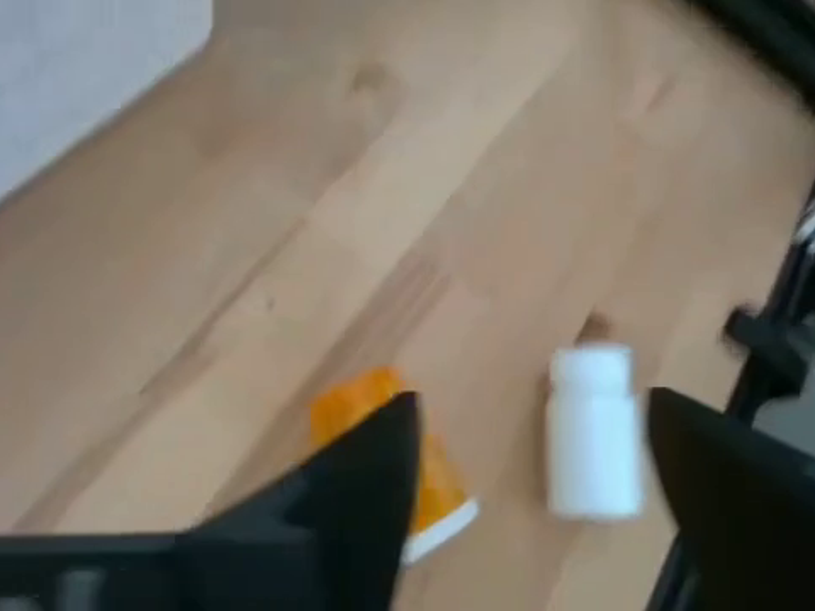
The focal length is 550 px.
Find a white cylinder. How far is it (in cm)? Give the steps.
Location: (591, 430)
Opposite edges: (595, 343), (599, 521)
Apparent size = sqrt((599 - 595)**2 + (521 - 343)**2) = 178 px
Real size ~ 7.8 cm
Depth = focal length * real size / apparent size = 550 * 7.8 / 178 = 24.1 cm
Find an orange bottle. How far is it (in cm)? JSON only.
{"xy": [354, 401], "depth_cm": 21.0}
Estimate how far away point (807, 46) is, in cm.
39.5
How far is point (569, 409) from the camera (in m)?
0.247
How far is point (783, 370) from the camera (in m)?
0.308
